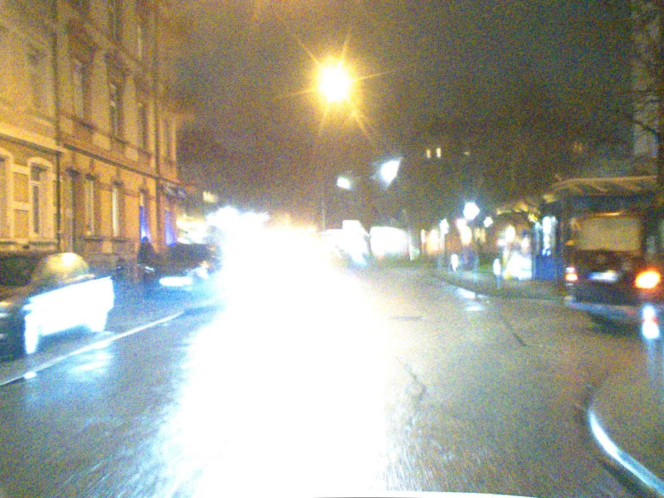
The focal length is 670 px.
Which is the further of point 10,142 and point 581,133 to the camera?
point 10,142

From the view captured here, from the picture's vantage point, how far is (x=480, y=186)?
99.5 ft

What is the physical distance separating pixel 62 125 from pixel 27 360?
13.7 meters

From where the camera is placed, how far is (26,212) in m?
19.0

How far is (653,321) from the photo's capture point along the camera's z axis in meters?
6.53

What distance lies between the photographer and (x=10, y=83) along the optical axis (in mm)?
18390

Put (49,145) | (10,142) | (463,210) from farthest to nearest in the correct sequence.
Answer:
(463,210), (49,145), (10,142)

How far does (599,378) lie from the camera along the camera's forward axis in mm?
7517

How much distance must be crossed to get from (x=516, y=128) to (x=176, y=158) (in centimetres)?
1695

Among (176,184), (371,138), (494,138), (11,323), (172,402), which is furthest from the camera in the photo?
(371,138)

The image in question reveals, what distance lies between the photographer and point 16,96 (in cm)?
1870

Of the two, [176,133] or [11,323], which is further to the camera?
[176,133]

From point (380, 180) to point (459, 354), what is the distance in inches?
1559

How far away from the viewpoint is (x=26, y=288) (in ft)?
33.1

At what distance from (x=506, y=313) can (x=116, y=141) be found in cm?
1837

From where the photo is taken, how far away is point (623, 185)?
66.0ft

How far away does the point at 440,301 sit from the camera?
657 inches

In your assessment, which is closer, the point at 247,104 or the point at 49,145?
the point at 49,145

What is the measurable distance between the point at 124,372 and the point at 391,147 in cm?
4005

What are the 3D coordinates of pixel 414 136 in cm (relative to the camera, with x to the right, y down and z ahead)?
(601, -781, 4862)

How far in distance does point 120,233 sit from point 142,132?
523 cm

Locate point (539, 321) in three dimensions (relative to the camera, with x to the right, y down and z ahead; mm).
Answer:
(3760, 1252, 11963)

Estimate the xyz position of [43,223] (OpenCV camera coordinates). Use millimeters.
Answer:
(-8676, -729, 20638)
